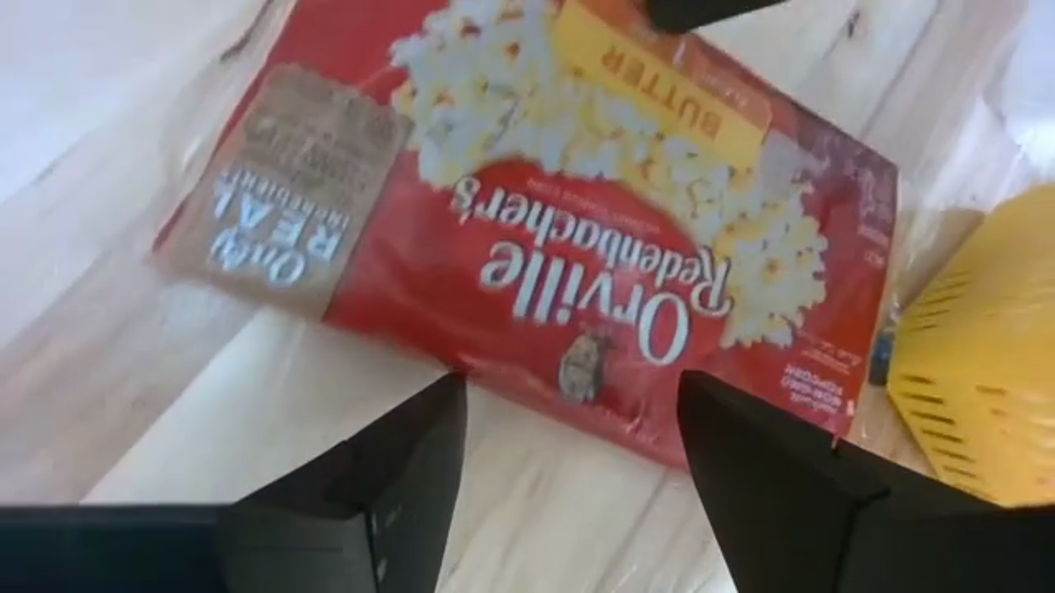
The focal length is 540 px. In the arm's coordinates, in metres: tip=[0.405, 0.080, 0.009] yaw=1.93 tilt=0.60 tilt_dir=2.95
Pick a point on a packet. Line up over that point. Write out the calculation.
Packet: pixel (515, 188)
Where the gripper would land: (580, 394)
Error right in the image ~ -0.016 m
Error up in the image ~ 0.040 m
Image right, in the arm's axes = (cos(yaw), sin(yaw)) = (cos(1.93), sin(1.93)) = (-0.352, 0.936)
Image up, in the arm's axes = (-sin(yaw), cos(yaw)) = (-0.936, -0.352)
Move = error right * image right + error up * image up = -0.016 * (-0.352, 0.936) + 0.040 * (-0.936, -0.352) = (-0.032, -0.029) m
Goal = tip + move = (0.405, 0.080) + (-0.032, -0.029) = (0.373, 0.051) m
Length of the move = sqrt((-0.032)**2 + (-0.029)**2) = 0.043 m
Lined up before moving (within 0.02 m)? 0.043 >= 0.02, so no
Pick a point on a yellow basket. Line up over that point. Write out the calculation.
Yellow basket: pixel (973, 363)
Where the gripper would land: (580, 394)
Error right in the image ~ 0.091 m
Error up in the image ~ 0.006 m
Image right, in the arm's axes = (cos(yaw), sin(yaw)) = (cos(1.93), sin(1.93)) = (-0.352, 0.936)
Image up, in the arm's axes = (-sin(yaw), cos(yaw)) = (-0.936, -0.352)
Move = error right * image right + error up * image up = 0.091 * (-0.352, 0.936) + 0.006 * (-0.936, -0.352) = (-0.038, 0.083) m
Goal = tip + move = (0.405, 0.080) + (-0.038, 0.083) = (0.367, 0.163) m
Length of the move = sqrt((-0.038)**2 + 0.083**2) = 0.091 m
Lined up before moving (within 0.02 m)? 0.091 >= 0.02, so no
